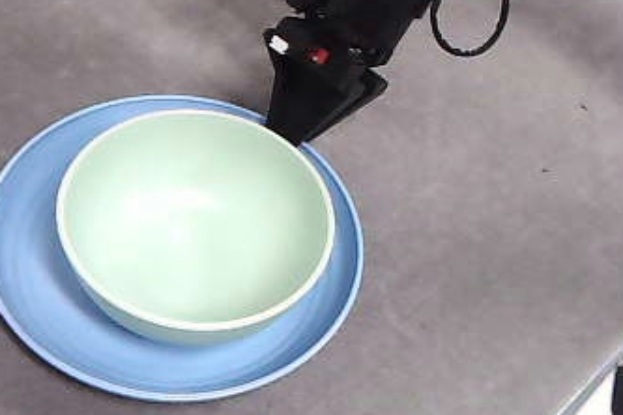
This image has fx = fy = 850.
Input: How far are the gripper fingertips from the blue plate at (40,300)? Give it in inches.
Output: My estimate: 13.2 inches.
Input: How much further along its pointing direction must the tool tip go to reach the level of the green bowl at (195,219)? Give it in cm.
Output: 33.5 centimeters more.
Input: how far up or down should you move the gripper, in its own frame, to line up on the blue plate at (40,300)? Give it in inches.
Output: It's 5.3 inches down.
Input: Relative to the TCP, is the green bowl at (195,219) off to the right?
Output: no
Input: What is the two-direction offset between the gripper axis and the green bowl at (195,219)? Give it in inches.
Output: Move 2.4 inches left and 4.5 inches down.
